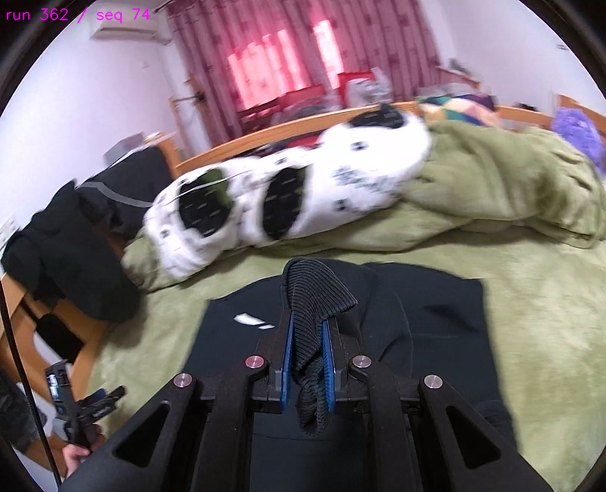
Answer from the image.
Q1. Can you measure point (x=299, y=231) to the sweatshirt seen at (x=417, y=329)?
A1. Approximately 30.1 cm

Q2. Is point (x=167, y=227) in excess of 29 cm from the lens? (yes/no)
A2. Yes

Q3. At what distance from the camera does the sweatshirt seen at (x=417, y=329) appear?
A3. Approximately 32.5 cm

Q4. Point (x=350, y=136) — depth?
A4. Approximately 43.4 cm

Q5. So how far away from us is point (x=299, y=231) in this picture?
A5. Approximately 48.9 cm

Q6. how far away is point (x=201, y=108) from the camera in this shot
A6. Approximately 183.5 cm

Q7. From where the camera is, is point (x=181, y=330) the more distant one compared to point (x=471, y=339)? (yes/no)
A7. Yes

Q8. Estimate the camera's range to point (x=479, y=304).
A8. Approximately 30.9 cm

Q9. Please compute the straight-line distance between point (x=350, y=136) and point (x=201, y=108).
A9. Approximately 222.9 cm

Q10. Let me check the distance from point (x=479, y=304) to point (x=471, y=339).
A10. Approximately 7.0 cm

